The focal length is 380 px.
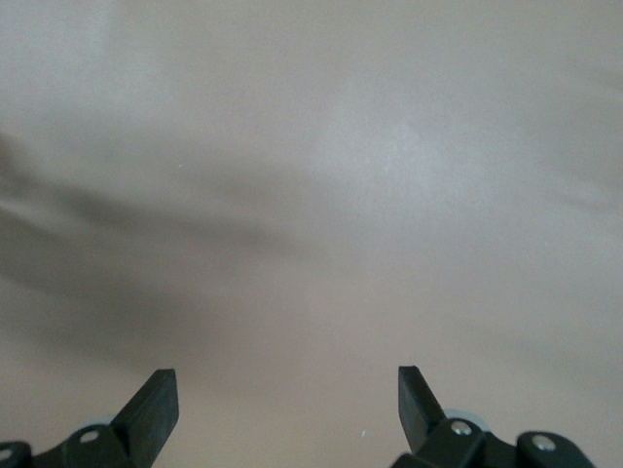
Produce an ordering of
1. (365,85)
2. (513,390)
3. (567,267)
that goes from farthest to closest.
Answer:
1. (513,390)
2. (567,267)
3. (365,85)

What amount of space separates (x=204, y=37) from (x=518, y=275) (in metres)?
0.481

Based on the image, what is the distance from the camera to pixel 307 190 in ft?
1.536

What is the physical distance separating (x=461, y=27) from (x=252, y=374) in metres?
0.506

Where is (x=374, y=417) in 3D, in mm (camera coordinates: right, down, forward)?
(84, 255, 525)

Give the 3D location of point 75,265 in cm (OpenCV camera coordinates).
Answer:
(-31.6, 4.0, 49.5)

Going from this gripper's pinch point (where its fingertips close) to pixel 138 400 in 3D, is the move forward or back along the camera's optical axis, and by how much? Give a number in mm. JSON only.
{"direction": "back", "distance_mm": 40}

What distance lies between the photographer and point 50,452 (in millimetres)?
106

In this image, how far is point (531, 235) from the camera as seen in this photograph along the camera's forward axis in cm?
46.8

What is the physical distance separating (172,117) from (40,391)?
43.4 cm

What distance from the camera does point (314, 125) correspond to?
1.482ft

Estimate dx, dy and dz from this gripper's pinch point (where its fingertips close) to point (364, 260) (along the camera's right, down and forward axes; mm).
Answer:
(75, -27, 319)

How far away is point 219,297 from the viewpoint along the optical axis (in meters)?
0.500

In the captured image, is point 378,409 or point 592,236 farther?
point 378,409

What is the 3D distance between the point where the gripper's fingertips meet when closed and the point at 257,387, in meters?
0.395

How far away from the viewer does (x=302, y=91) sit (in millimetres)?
444

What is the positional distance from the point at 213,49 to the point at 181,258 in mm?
259

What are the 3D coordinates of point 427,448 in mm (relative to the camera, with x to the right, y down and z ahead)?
(29, 55, 96)

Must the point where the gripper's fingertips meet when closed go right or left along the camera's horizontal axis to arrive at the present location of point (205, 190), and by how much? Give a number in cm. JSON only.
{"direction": "left", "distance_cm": 12.4}

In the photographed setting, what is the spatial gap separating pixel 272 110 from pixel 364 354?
1.103 ft

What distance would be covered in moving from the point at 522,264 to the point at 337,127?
291mm

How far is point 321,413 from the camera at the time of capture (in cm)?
52.7

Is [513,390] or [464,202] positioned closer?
[464,202]

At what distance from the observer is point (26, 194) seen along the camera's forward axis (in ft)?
1.566

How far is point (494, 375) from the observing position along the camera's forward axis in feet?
1.659

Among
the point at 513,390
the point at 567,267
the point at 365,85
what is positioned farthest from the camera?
the point at 513,390

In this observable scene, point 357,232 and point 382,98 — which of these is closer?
point 382,98
